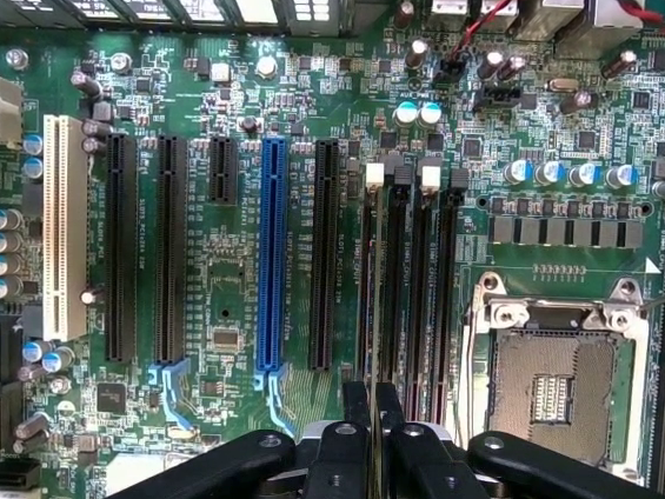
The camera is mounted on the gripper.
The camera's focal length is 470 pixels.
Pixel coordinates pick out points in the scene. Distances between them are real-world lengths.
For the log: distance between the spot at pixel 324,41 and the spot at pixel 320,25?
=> 0.9 cm.
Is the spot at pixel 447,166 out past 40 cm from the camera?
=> No.
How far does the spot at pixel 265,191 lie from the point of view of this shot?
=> 18.0 cm.
